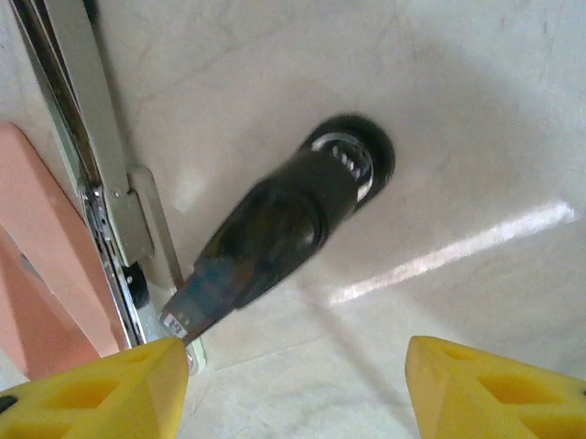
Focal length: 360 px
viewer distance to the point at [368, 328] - 0.182 metres
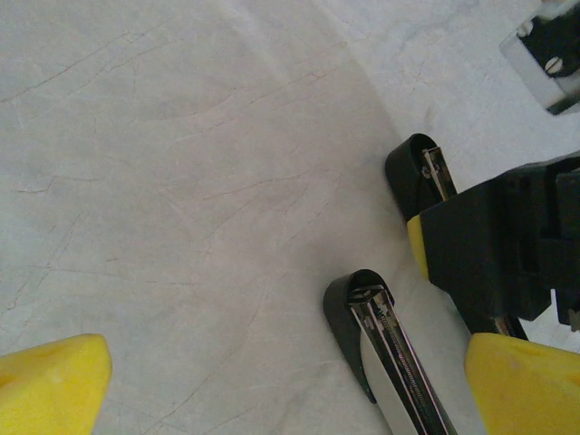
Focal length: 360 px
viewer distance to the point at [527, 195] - 0.136 metres
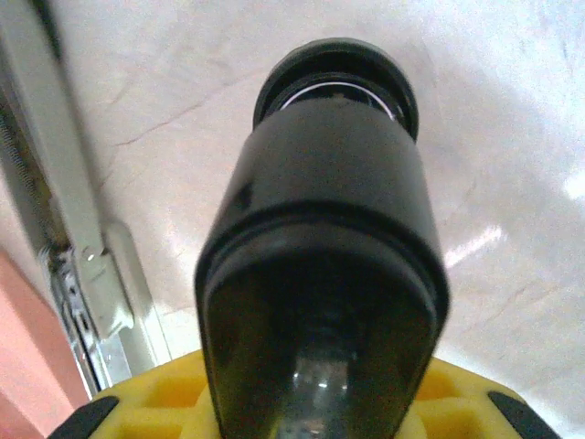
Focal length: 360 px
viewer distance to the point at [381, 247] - 0.041 metres
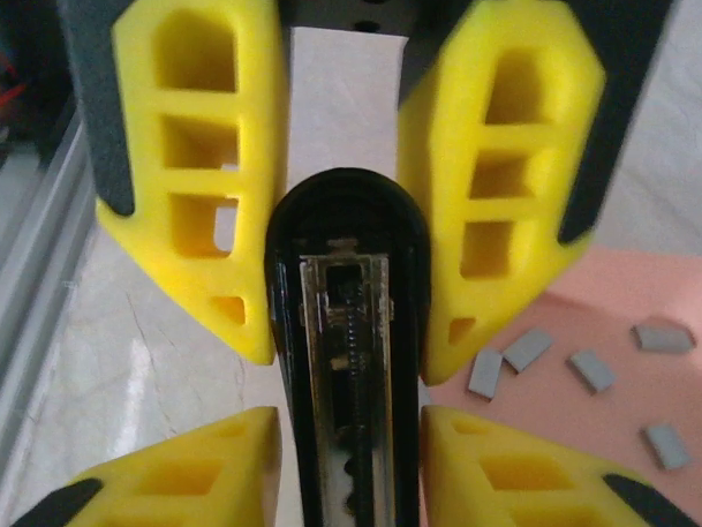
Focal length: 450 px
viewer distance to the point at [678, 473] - 0.201 metres
